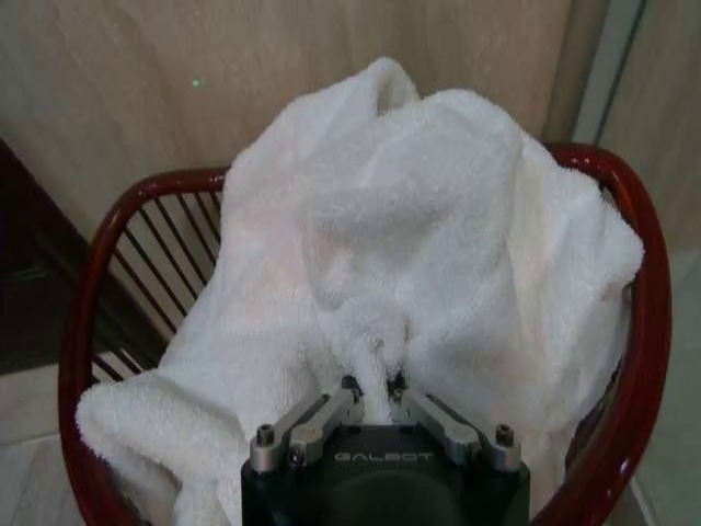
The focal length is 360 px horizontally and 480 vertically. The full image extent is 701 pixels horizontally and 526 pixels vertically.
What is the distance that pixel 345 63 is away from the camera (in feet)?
1.035

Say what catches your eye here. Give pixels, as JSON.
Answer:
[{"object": "hamper", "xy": [645, 329]}, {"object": "towel", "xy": [437, 273]}]

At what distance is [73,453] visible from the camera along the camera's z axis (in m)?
0.220
